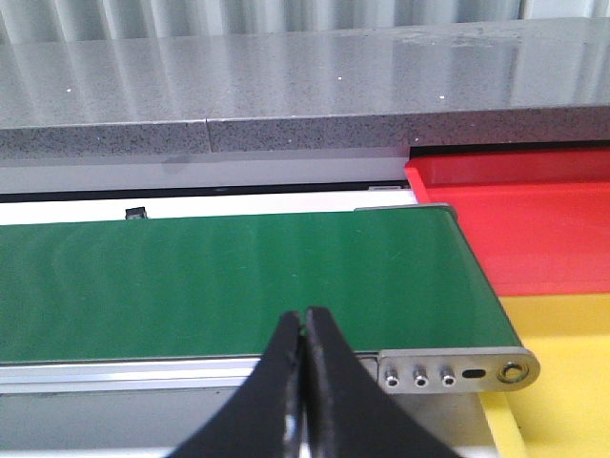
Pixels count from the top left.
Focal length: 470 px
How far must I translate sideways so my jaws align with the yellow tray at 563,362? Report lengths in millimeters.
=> Looks like 167 mm right.
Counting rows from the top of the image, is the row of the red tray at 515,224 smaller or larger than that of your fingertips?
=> The row number is smaller for the red tray at 515,224.
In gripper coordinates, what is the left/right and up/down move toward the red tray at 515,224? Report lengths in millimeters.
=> The gripper should go 203 mm right and 98 mm down.
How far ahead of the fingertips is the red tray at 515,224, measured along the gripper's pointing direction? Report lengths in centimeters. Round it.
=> About 34 cm, forward only.
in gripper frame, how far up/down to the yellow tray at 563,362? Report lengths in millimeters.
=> Move the gripper 126 mm down.
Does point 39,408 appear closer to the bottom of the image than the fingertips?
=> Yes.
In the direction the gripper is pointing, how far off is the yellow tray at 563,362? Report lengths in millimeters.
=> Close to 160 mm.
